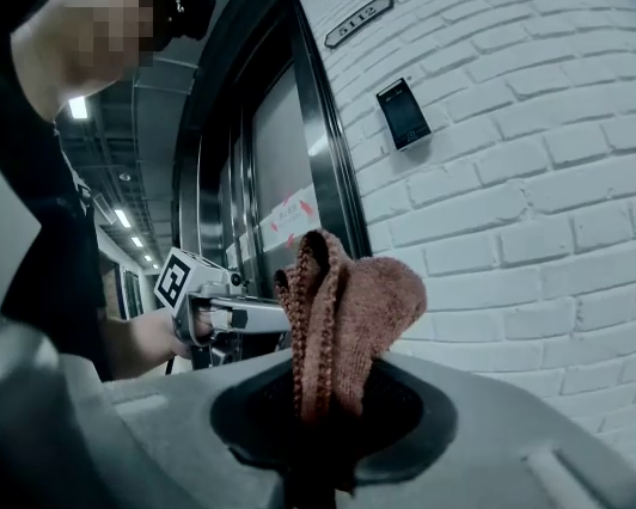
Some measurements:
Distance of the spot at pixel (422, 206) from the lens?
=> 0.29 meters
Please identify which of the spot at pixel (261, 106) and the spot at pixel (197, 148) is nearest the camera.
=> the spot at pixel (261, 106)
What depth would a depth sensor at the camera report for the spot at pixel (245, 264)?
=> 1.32 meters
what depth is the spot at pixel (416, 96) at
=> 0.26 meters
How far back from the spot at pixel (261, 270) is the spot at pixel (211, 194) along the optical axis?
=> 0.96 meters
